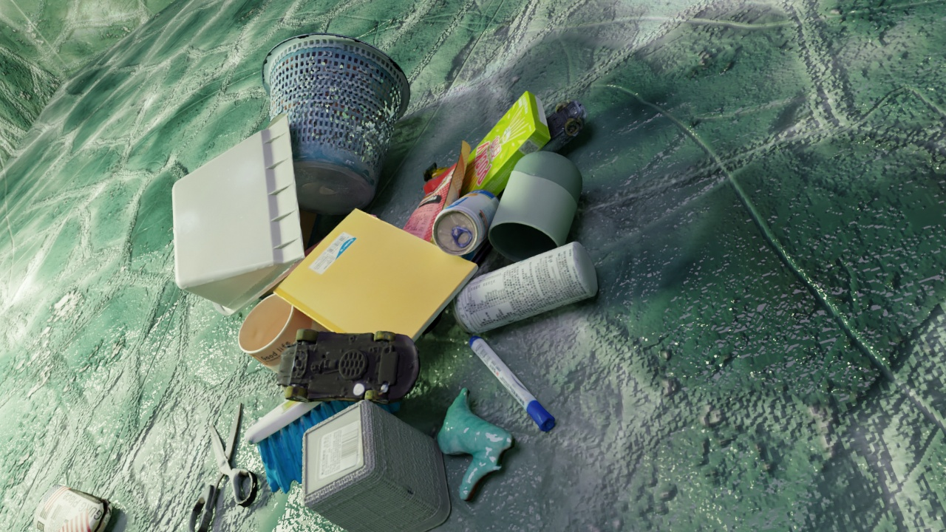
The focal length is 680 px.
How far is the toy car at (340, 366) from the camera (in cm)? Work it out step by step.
Edges: (279, 366), (419, 370)
Real size across the view ≈ 13.6 cm
Apparent size = √((419 - 279)² + (370 - 366)²) = 140 px
Depth = focal length × real size / apparent size = 680 × 13.6 / 140 = 66.1 cm
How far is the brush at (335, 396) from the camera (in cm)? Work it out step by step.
Edges: (260, 457), (414, 341)
Real size across the view ≈ 20.6 cm
Apparent size = √((414 - 260)² + (457 - 341)²) = 193 px
Depth = focal length × real size / apparent size = 680 × 20.6 / 193 = 72.6 cm
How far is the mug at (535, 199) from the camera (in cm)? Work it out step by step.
Edges: (555, 152), (516, 261)
Real size across the view ≈ 12.9 cm
Apparent size = √((555 - 516)² + (261 - 152)²) = 116 px
Depth = focal length × real size / apparent size = 680 × 12.9 / 116 = 75.6 cm
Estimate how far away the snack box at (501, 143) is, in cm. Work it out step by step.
Edges: (542, 104), (462, 194)
Real size across the view ≈ 14.9 cm
Apparent size = √((542 - 462)² + (194 - 104)²) = 120 px
Depth = focal length × real size / apparent size = 680 × 14.9 / 120 = 84.4 cm
